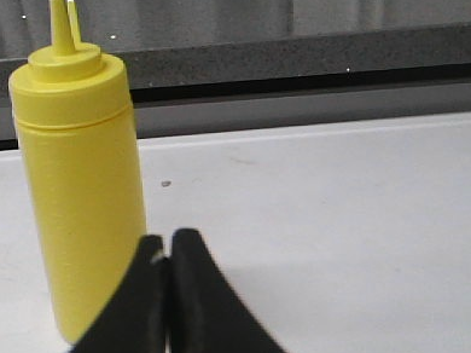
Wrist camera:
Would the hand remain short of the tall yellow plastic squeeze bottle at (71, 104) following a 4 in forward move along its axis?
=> yes
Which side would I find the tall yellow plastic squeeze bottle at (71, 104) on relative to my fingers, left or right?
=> left
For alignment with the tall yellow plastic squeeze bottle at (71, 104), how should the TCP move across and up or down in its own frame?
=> left: 2.0 in, down: 1.0 in
